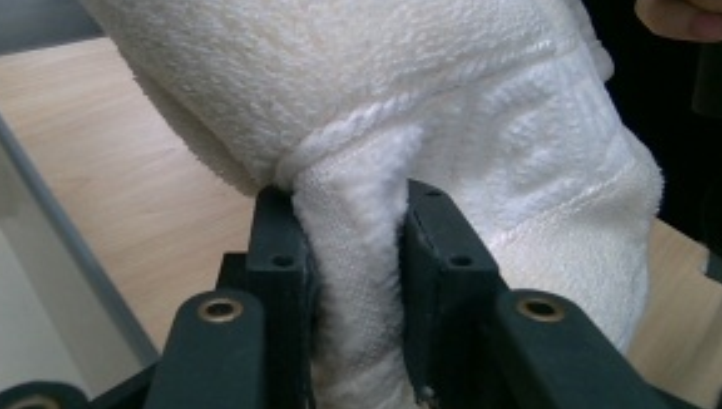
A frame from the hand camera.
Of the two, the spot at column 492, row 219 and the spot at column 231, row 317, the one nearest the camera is the spot at column 231, row 317.
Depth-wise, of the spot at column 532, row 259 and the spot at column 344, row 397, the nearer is the spot at column 344, row 397.
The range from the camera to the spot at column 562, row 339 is 6.8 centimetres.
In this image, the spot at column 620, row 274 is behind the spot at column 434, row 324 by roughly 5.9 centimetres.
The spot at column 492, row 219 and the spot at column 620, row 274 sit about 4.0 centimetres from each other.
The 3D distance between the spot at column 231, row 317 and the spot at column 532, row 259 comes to 7.7 centimetres.
